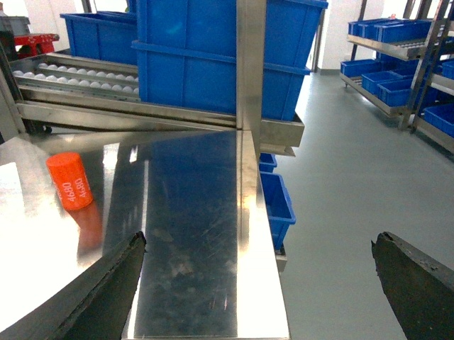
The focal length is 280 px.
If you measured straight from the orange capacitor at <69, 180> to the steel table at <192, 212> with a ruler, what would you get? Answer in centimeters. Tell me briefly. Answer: From the orange capacitor at <69, 180> to the steel table at <192, 212> it is 19.3 cm.
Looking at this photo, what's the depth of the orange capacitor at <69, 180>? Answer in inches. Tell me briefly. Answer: In this image, the depth of the orange capacitor at <69, 180> is roughly 16.8 in.
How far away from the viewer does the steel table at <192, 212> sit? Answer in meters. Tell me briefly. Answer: Seen from the camera, the steel table at <192, 212> lies at a depth of 0.447 m.
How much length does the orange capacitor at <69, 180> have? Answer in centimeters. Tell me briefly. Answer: The longest visible dimension of the orange capacitor at <69, 180> is 9.4 cm.
